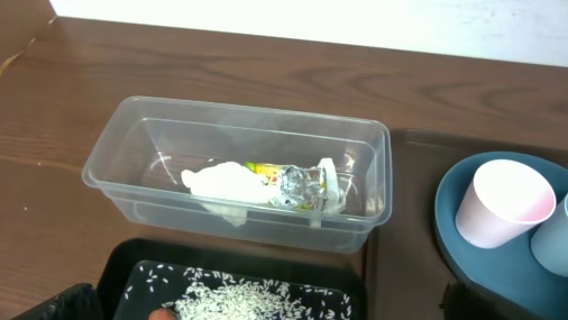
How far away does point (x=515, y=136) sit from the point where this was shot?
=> 53.0 cm
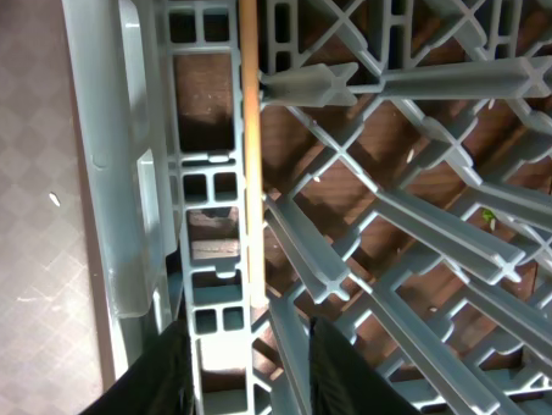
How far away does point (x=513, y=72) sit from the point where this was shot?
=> 10.8 cm
